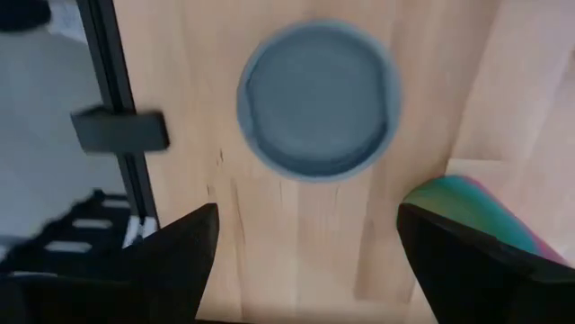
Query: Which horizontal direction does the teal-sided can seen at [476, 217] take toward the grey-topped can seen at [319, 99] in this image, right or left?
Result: left
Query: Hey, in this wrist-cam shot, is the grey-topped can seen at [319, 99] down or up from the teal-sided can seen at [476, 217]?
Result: up
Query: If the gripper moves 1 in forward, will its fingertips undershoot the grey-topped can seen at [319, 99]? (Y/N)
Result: Y
